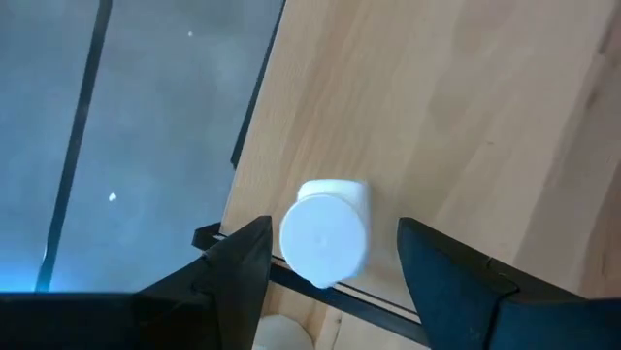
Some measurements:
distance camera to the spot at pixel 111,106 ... 120.9 cm
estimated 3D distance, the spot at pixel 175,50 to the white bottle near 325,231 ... 122.2 cm
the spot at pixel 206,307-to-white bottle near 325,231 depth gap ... 8.0 cm
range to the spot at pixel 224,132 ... 110.5 cm
